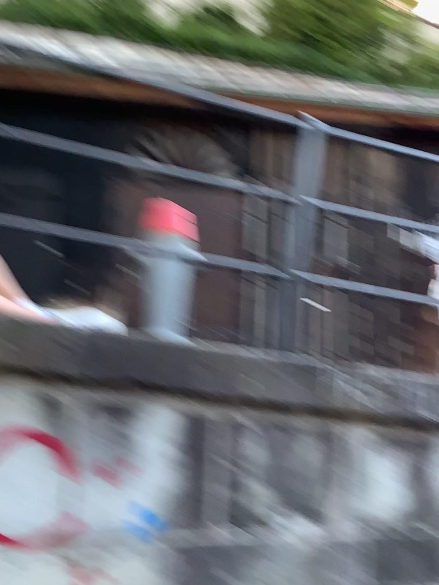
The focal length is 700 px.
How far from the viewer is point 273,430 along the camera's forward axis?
7.94 ft

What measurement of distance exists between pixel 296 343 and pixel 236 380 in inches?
16.2

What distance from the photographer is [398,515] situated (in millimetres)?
2544

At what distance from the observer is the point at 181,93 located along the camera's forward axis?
8.75ft

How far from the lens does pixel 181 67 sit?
2637 mm

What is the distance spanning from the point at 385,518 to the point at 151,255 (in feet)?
5.12

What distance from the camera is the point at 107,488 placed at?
2203mm

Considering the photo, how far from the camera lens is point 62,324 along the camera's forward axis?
218 centimetres

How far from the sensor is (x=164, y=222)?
3454mm

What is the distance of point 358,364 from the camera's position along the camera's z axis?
2611 millimetres

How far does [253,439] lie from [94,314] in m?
0.68

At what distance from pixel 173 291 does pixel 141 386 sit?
1176 mm

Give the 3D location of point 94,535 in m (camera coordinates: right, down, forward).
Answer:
(-0.38, 0.75, 2.17)

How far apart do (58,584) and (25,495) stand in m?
0.28

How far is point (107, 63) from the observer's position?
8.29 ft

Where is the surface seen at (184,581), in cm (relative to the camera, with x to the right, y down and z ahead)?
(-11, 92, 224)

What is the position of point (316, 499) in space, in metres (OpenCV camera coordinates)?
(0.34, 0.73, 2.44)
